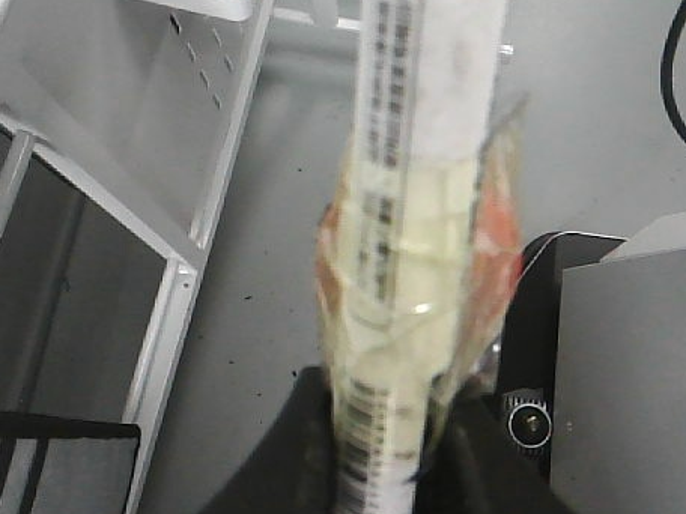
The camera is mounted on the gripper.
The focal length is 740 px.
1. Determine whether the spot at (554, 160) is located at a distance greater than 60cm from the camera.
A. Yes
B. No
A
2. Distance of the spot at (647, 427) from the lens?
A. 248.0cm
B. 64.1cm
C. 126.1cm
B
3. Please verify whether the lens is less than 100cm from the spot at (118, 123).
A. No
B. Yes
B
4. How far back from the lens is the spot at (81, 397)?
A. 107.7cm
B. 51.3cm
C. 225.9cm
A
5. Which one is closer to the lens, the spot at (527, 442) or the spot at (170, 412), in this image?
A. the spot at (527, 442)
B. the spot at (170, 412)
A
